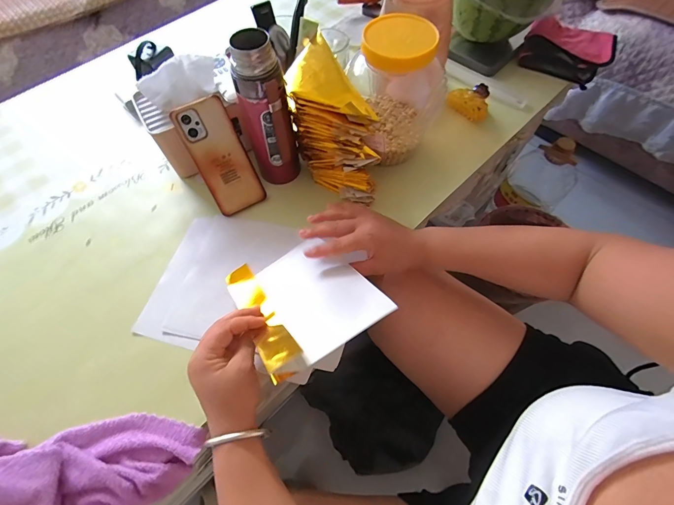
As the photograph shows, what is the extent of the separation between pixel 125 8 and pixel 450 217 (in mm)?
1164

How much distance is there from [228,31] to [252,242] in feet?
2.122

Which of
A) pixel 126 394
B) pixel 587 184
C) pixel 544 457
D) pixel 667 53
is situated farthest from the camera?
pixel 587 184

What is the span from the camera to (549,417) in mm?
316

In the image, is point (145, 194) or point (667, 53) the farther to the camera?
point (667, 53)

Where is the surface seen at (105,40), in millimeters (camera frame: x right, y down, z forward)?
(-717, -656, 1037)

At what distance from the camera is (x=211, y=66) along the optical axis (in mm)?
502

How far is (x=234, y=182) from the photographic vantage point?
0.516m

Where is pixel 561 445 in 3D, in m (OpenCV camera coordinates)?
(0.190, 0.163, 0.283)

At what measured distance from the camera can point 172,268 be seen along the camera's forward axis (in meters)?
0.489

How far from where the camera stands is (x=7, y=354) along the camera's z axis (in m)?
0.443

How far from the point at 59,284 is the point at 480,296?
23.92 inches

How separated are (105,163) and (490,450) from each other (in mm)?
790

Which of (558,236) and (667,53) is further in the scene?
(667,53)

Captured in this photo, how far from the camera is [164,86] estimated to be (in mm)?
497

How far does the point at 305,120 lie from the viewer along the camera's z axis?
0.460m

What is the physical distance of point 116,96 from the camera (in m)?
0.643

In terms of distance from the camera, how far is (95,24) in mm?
1011

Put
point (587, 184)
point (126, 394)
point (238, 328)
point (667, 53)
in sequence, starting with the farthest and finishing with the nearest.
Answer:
1. point (587, 184)
2. point (667, 53)
3. point (126, 394)
4. point (238, 328)

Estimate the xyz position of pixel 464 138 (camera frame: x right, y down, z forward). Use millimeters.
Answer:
(224, -201, 589)

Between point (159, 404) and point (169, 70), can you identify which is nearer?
point (159, 404)

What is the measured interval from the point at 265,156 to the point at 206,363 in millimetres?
312

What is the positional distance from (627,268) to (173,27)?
1.059 metres
